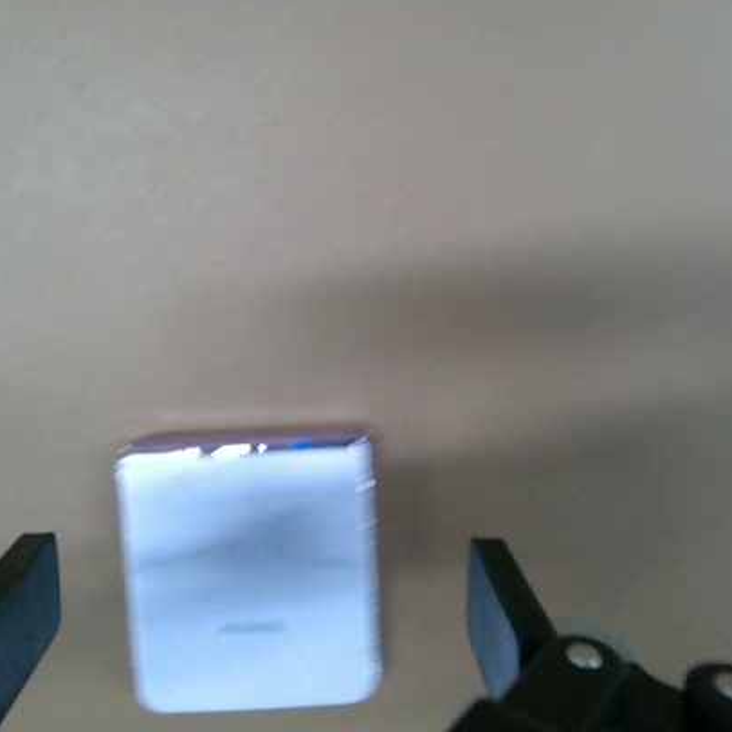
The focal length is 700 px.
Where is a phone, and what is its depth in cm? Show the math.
Position in the image: (246, 525)
Edge pixels: (125, 575), (375, 565)
Apparent size = sqrt((375 - 125)^2 + (575 - 565)^2) = 250 px
Real size: about 7.6 cm
Distance = focal length * real size / apparent size = 700 * 7.6 / 250 = 21.3 cm
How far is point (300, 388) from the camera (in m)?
0.221
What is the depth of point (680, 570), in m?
0.221
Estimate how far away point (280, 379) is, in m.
0.221
